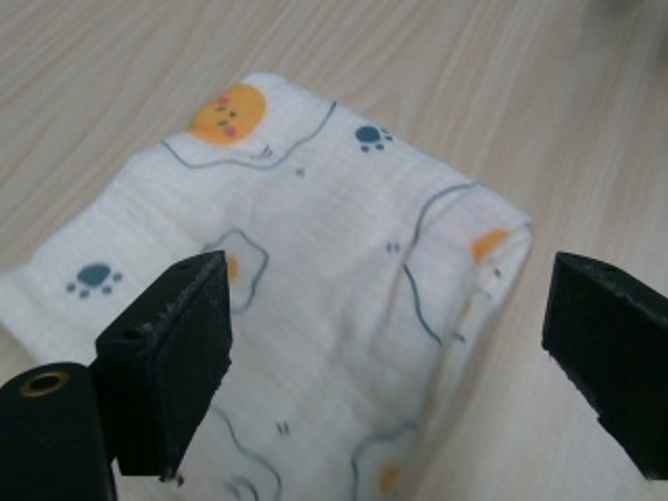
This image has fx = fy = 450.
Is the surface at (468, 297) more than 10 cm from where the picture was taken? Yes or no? Yes.
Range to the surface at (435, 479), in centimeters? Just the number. 13.9
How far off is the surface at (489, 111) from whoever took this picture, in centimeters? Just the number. 20.9
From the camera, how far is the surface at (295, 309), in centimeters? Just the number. 16.4
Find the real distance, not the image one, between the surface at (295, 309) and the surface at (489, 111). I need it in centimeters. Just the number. 13.0
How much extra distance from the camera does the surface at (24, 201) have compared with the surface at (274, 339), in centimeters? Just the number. 3.7
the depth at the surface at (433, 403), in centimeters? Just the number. 15.0
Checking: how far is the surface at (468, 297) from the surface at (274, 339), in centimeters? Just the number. 7.2
